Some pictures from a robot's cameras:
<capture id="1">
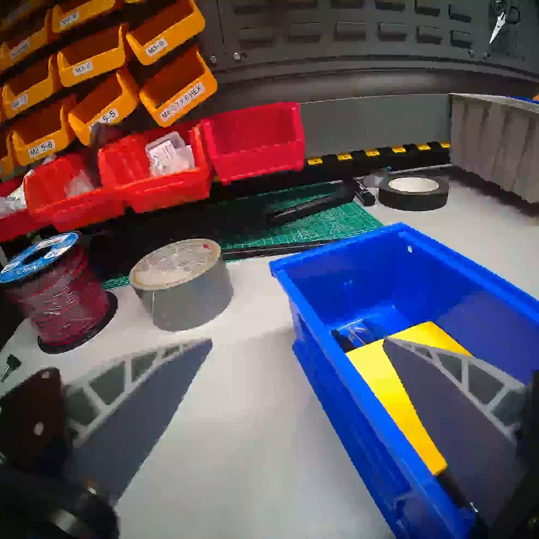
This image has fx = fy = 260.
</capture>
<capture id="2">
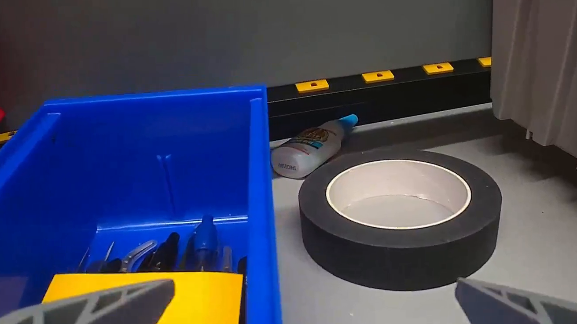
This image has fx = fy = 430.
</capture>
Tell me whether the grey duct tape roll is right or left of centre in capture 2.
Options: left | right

right

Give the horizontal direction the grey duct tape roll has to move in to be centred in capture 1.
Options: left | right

right

